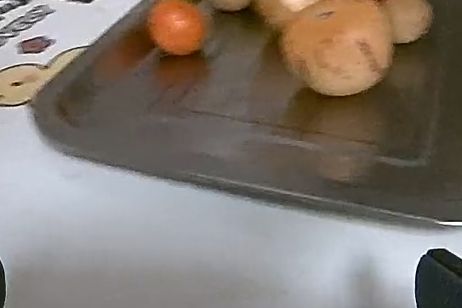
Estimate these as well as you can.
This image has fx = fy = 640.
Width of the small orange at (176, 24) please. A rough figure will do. 3 cm
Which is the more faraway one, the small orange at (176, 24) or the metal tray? the small orange
